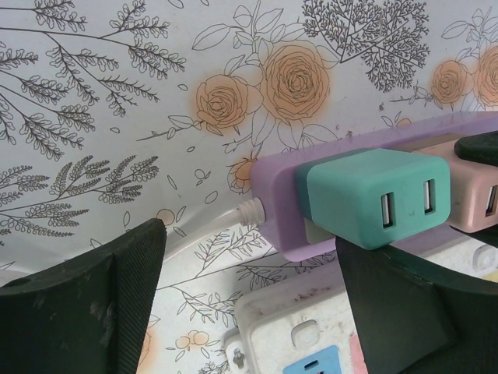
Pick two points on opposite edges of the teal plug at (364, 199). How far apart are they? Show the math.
True span ≈ 5.7 cm
Opposite edges: (303, 215), (449, 178)
Span in the image = √((449 - 303)² + (215 - 178)²) = 151 px
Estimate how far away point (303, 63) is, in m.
0.162
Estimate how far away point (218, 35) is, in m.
0.146
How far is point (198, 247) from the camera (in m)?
0.166
